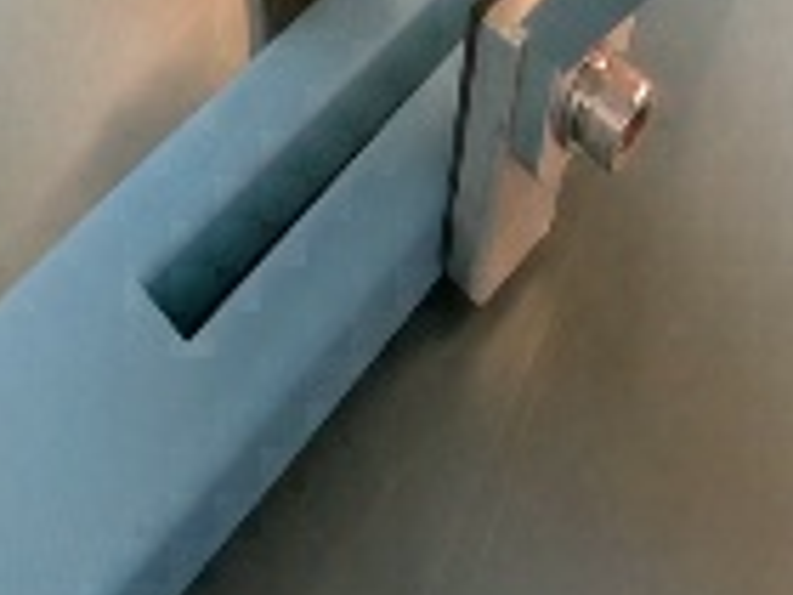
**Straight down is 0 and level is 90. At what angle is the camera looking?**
~35°

